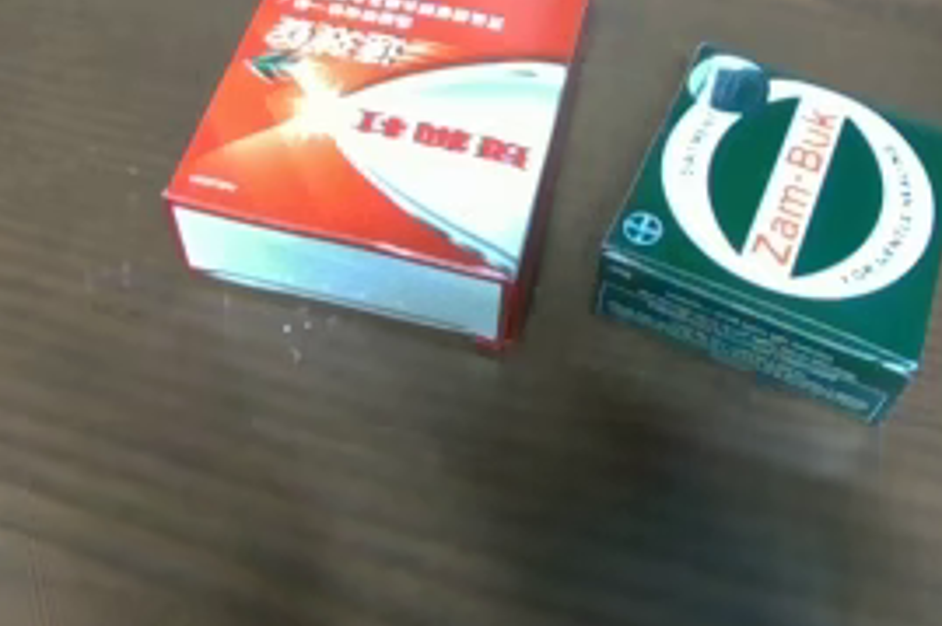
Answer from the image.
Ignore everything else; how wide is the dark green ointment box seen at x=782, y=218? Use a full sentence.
The real-world width of the dark green ointment box seen at x=782, y=218 is close to 6.1 cm.

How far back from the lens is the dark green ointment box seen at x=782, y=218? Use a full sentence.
The dark green ointment box seen at x=782, y=218 is at a depth of 22.7 cm.

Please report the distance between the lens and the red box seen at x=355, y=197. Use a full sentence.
The distance between the camera and the red box seen at x=355, y=197 comes out to 22.2 cm.

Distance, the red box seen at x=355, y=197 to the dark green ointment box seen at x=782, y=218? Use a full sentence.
The red box seen at x=355, y=197 and the dark green ointment box seen at x=782, y=218 are 8.5 cm apart.

